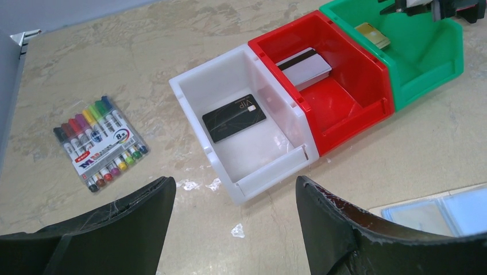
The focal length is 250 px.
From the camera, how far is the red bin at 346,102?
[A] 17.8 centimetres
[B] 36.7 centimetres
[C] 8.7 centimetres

B

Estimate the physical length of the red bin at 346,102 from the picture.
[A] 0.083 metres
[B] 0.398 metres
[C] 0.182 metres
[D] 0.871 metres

C

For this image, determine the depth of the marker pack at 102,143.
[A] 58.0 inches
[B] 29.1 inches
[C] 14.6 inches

C

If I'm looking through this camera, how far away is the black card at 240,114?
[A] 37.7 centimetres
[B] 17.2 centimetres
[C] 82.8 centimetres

A

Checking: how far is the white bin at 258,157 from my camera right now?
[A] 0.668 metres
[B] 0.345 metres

B

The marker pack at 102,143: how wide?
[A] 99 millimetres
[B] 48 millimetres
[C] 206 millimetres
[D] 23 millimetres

A

